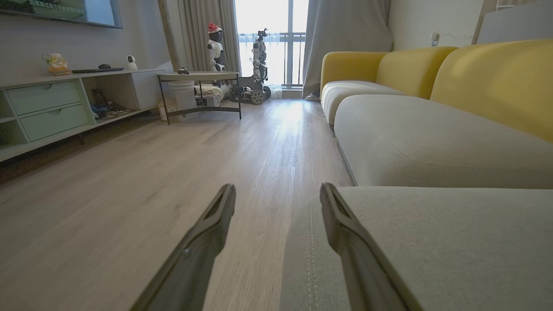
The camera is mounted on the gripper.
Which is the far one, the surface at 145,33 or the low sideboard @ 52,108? the surface at 145,33
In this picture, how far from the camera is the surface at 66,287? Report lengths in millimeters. 570 mm
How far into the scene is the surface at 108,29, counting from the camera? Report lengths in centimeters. 197.7 cm
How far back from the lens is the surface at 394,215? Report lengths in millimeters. 305 mm
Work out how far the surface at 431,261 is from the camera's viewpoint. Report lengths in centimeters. 22.6 cm
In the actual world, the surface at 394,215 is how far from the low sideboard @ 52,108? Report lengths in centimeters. 185.6 cm
